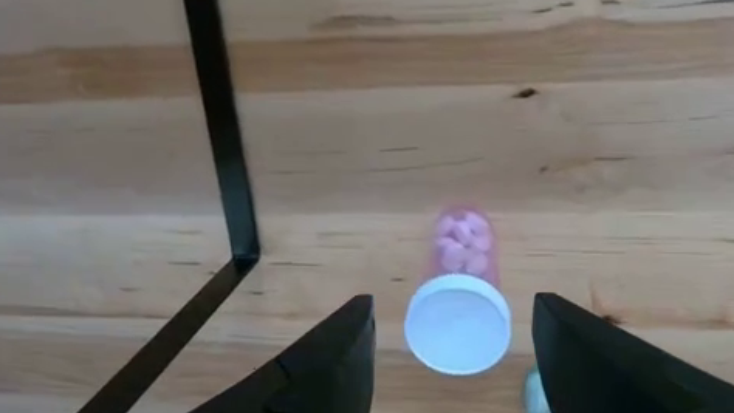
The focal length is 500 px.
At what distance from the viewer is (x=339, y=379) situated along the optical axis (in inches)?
2.84

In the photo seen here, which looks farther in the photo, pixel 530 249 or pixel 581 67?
pixel 530 249

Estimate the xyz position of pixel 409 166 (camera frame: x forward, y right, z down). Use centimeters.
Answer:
(17.7, 1.5, -1.4)

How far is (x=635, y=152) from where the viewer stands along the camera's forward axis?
15.9 cm

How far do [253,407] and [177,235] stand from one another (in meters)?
0.161

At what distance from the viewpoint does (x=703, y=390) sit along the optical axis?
59mm

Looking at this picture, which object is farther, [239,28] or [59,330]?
[59,330]

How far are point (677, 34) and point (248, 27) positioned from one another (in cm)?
13.6

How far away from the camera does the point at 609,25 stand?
0.149 m

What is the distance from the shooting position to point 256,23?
0.563 feet

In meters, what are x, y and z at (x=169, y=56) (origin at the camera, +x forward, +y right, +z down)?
(0.181, -0.067, -0.051)

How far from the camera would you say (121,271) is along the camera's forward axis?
0.727 ft

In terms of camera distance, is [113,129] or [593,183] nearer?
[593,183]

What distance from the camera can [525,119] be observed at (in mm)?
163

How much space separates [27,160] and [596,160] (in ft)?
0.708

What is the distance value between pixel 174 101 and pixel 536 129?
0.127m

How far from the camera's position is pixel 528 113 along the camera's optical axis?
0.533 feet

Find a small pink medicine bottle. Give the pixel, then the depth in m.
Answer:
[457, 313], 0.122 m
